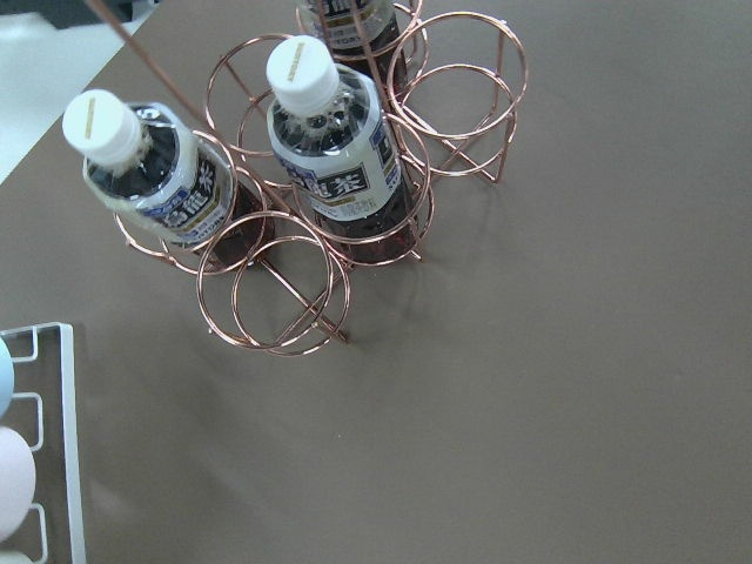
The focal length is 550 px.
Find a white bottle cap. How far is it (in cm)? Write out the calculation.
Pixel: (301, 69)
Opposite edges: (274, 91), (333, 61)
Apparent size = sqrt((333 - 274)^2 + (91 - 61)^2) = 66 px
Real size ≈ 3.0 cm
Depth = focal length * real size / apparent size = 550 * 3.0 / 66 = 25.0 cm
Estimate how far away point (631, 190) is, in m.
0.43
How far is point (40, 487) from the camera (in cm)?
42.7
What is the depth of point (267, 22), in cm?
49.4
